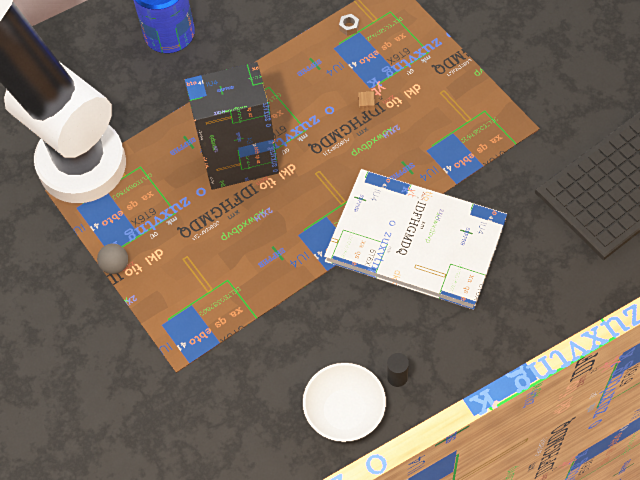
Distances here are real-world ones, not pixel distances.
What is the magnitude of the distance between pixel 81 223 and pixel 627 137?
2.430ft

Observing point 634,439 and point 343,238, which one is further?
point 343,238

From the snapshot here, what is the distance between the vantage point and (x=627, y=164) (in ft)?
5.541

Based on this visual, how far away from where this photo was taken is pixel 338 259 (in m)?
1.642

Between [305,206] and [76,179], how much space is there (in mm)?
307

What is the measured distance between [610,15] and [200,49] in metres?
0.589

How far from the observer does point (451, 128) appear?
1.743 metres

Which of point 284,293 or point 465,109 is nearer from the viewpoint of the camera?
point 284,293

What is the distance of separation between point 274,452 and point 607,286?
0.475 m

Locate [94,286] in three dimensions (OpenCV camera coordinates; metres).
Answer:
(-0.294, 0.061, 1.660)

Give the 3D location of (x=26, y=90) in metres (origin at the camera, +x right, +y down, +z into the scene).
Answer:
(-0.344, -0.175, 1.490)

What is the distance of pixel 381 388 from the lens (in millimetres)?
1544

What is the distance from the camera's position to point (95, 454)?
1.555m

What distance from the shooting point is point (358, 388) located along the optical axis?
1571mm

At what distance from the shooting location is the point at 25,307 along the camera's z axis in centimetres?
165.0

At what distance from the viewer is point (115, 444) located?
5.118 feet
